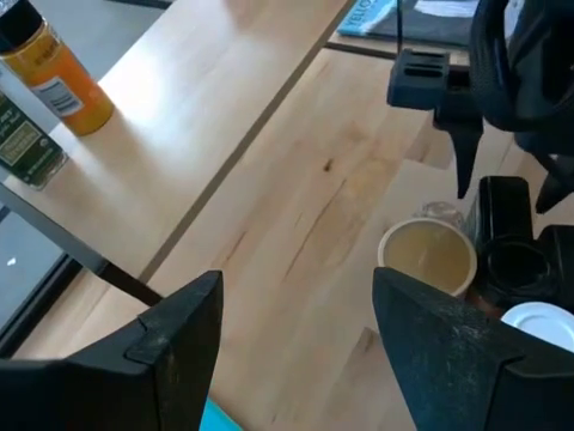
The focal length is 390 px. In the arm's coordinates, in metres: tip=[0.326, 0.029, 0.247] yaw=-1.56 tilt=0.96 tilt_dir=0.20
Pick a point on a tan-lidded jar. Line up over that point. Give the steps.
Tan-lidded jar: pixel (427, 254)
Where the gripper would land: (355, 408)
Gap right in the image ≈ 0.064 m
Gap up in the image ≈ 0.073 m
Image right, in the arm's axes = (cos(yaw), sin(yaw)) = (cos(-1.56), sin(-1.56)) = (0.011, -1.000)
Image up, in the arm's axes = (-sin(yaw), cos(yaw)) = (1.000, 0.011)
Move = gap right * image right + gap up * image up = 0.064 * (0.011, -1.000) + 0.073 * (1.000, 0.011) = (0.074, -0.063) m
Target = tip + move = (0.326, 0.029) + (0.074, -0.063) = (0.400, -0.034) m
Length of the move = sqrt(0.074^2 + (-0.063)^2) = 0.097 m
Lined up before the move (within 0.02 m)? 0.097 >= 0.02, so no
